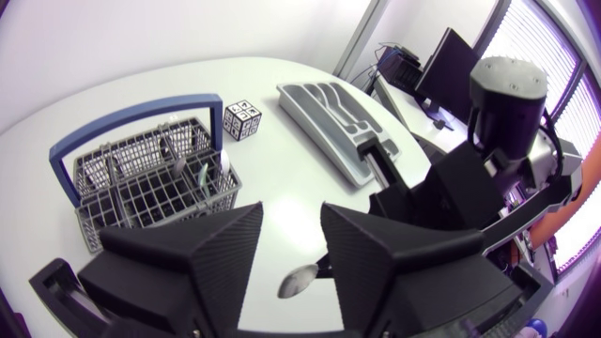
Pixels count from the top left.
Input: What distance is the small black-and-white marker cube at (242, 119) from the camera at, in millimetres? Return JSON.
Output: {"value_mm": 437}
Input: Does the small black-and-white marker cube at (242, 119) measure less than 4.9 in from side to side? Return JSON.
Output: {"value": true}
